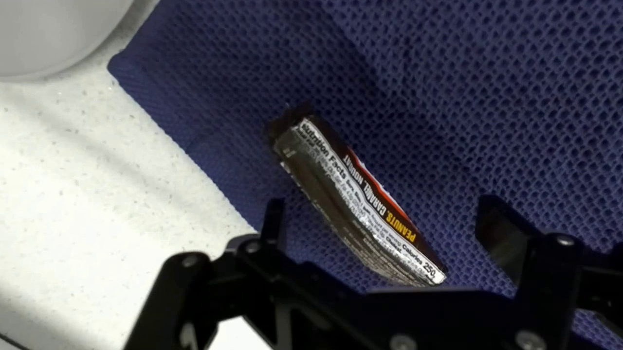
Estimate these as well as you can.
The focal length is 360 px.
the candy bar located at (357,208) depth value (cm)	17.3
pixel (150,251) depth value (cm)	25.6
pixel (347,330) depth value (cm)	7.6
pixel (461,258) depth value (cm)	20.5
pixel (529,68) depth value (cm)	15.4
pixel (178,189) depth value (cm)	22.6
